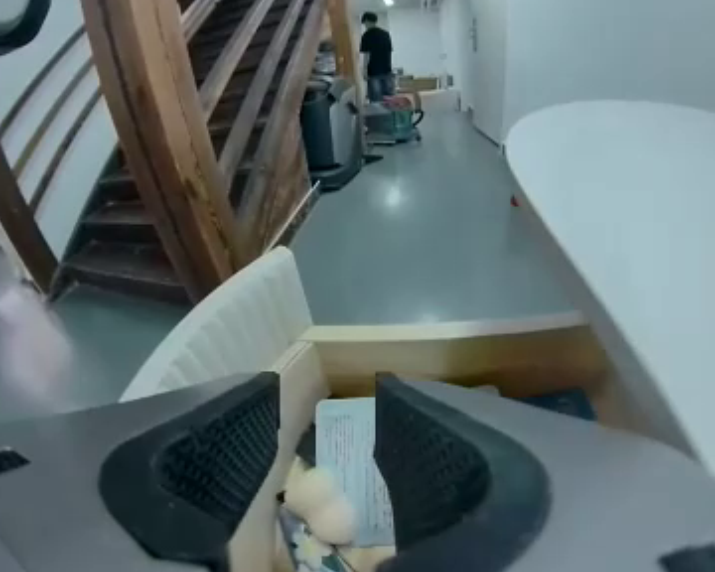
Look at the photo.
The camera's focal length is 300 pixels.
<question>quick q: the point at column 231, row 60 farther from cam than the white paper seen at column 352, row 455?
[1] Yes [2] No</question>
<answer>[1]</answer>
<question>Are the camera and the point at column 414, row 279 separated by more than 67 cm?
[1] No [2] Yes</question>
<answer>[2]</answer>
